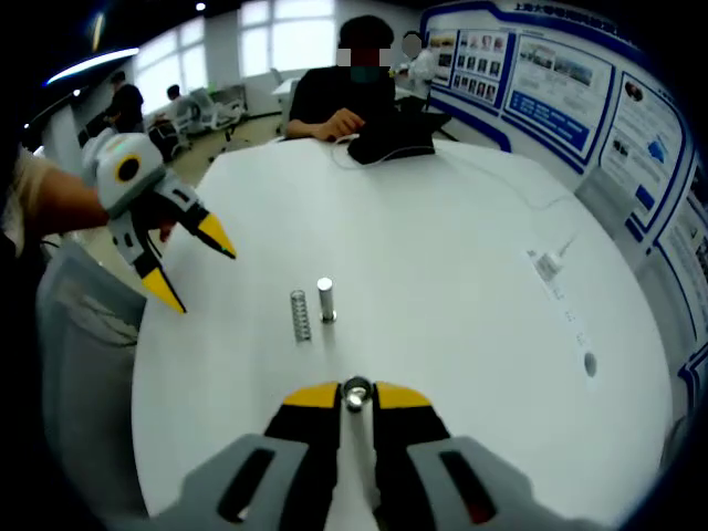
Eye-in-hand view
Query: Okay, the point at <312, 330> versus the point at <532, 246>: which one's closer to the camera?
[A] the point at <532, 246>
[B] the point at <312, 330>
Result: B
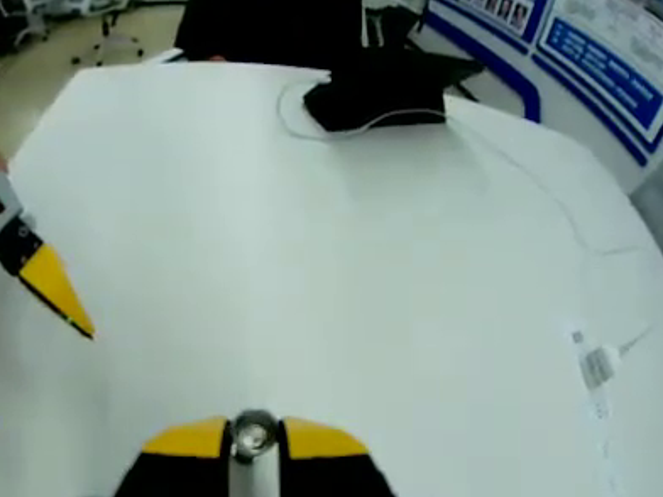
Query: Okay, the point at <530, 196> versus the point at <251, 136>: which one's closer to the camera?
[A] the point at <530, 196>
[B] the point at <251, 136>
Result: B
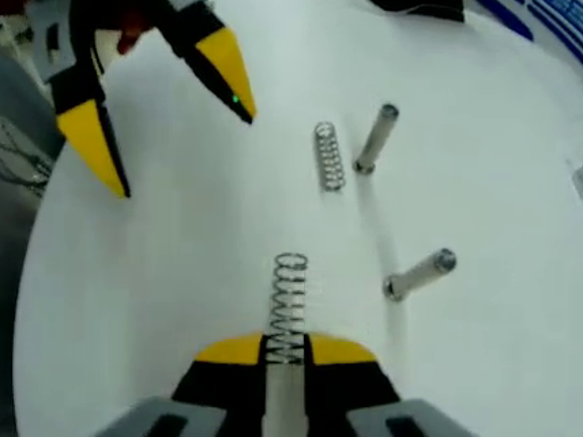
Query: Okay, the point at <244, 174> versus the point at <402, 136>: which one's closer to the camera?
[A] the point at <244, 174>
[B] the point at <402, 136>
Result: A
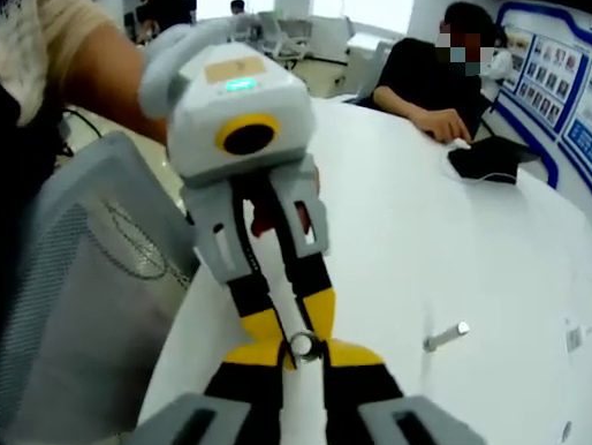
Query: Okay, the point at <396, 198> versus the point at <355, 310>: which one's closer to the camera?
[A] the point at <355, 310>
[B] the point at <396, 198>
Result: A
